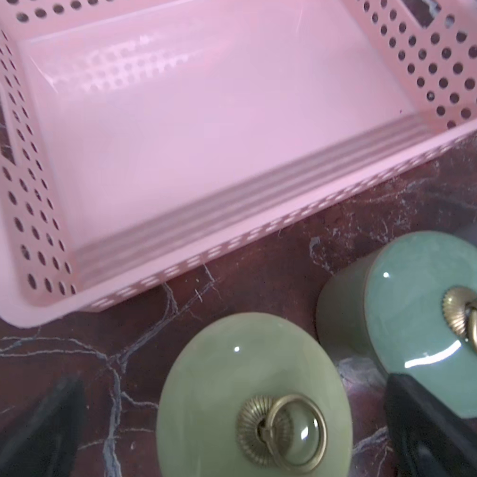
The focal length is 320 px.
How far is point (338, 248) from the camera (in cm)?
24.8
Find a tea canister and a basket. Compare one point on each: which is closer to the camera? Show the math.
Tea canister: at (255, 411), depth ≈ 10.8 cm
Basket: at (195, 81), depth ≈ 28.4 cm
Comparison: 10.8 < 28.4
Closer: tea canister
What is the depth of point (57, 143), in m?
0.253
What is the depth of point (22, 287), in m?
0.145
